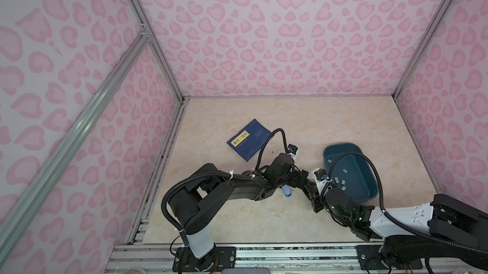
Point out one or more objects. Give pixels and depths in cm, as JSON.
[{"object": "aluminium diagonal frame bar", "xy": [98, 104], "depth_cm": 67.3}]
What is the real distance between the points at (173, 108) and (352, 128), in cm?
94.0
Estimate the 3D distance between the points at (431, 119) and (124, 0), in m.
1.345
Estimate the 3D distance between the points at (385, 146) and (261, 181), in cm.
65.2
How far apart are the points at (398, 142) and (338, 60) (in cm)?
47.7
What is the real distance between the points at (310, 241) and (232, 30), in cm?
88.8
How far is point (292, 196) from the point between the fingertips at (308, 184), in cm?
8.8
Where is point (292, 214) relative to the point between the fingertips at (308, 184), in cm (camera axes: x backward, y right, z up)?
0.8, -5.9, -10.8
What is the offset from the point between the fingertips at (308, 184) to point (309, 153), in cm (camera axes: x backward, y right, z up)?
-16.2, 2.7, 8.9
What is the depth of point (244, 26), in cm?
97.0
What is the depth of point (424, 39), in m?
0.988
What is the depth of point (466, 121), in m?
0.832
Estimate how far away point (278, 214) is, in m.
0.845
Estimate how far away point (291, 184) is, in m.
0.827
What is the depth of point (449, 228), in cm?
43.9
